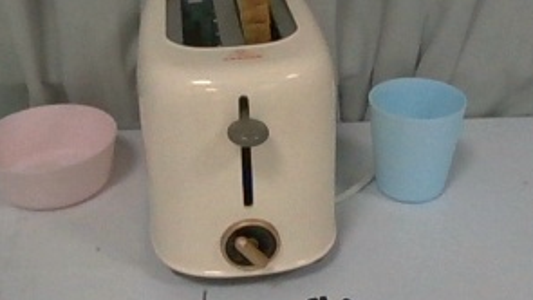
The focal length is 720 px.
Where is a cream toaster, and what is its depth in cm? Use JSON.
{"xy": [239, 116], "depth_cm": 42.7}
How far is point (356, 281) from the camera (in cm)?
50.8
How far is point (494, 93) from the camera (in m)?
0.694
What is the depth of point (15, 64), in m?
0.665
